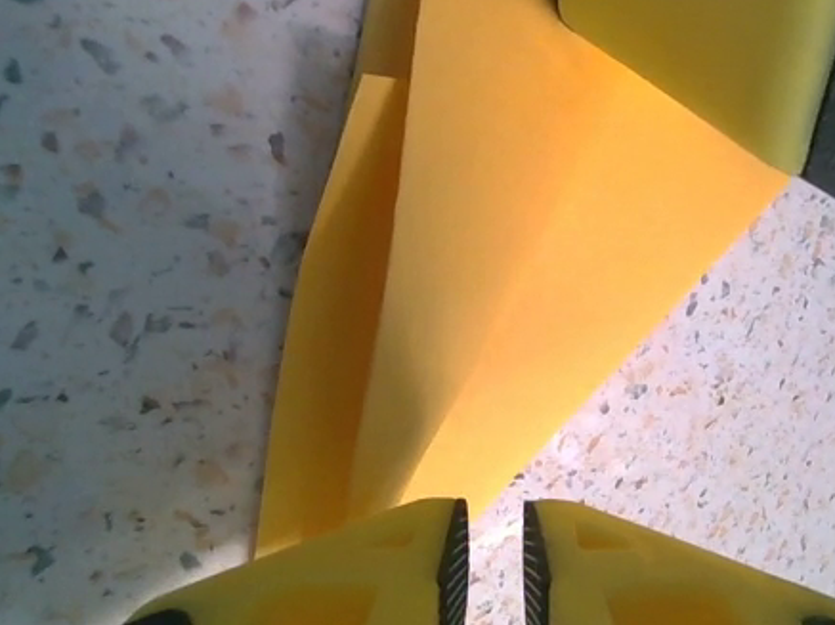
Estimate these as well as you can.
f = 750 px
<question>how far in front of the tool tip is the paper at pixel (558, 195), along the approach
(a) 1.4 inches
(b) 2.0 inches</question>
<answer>(a) 1.4 inches</answer>
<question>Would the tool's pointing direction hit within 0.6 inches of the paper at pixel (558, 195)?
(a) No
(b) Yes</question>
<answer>(a) No</answer>
